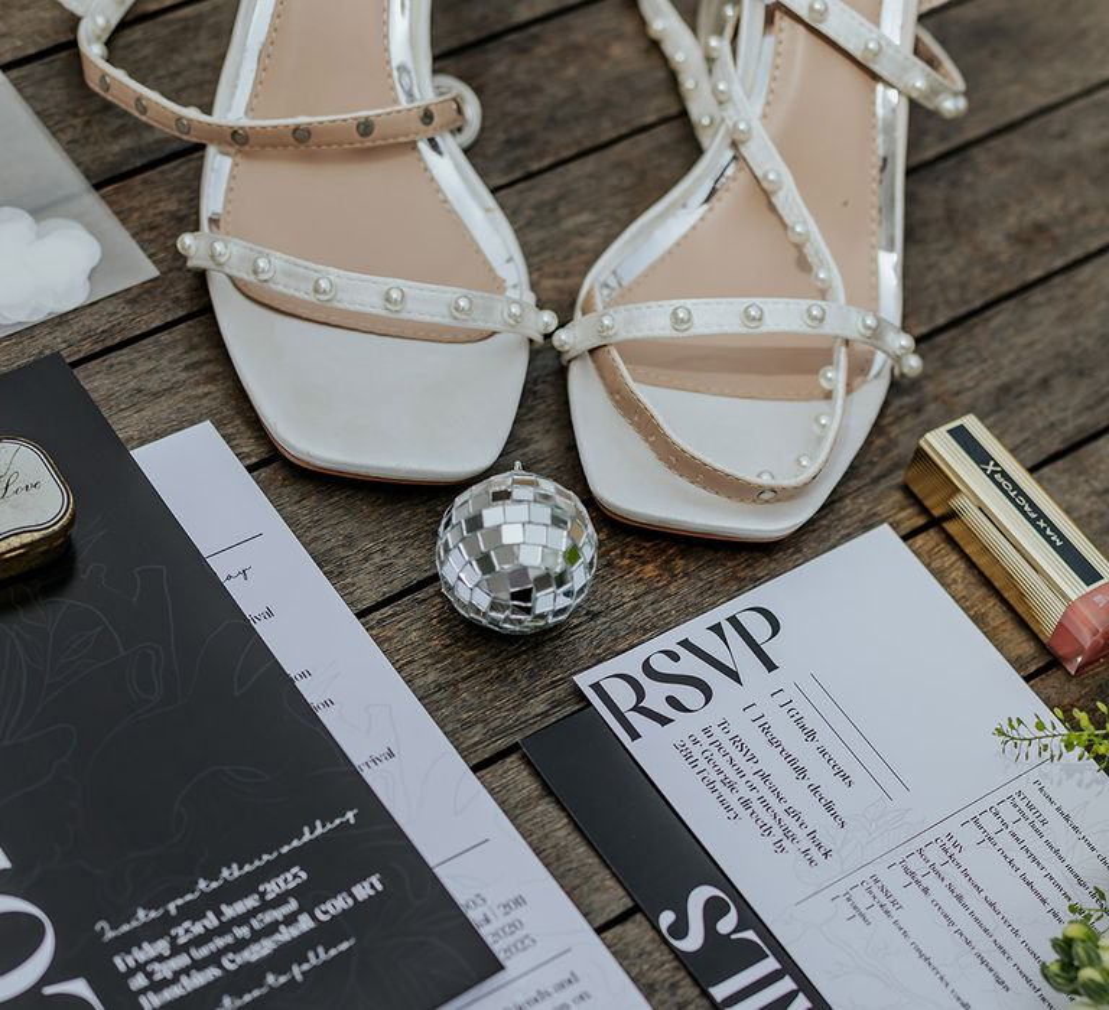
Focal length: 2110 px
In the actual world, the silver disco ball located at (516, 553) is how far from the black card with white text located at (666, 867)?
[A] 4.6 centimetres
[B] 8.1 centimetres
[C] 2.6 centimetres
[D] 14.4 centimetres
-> [B] 8.1 centimetres
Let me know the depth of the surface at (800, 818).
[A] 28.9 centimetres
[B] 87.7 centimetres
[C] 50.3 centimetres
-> [C] 50.3 centimetres
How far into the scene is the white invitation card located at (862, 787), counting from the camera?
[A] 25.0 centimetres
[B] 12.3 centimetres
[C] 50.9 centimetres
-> [C] 50.9 centimetres
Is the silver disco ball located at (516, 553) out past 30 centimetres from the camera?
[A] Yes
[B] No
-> [A] Yes
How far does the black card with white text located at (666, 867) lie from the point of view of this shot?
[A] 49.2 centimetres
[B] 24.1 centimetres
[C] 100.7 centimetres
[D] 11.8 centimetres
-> [A] 49.2 centimetres
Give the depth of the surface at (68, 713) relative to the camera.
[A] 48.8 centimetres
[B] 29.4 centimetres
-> [A] 48.8 centimetres
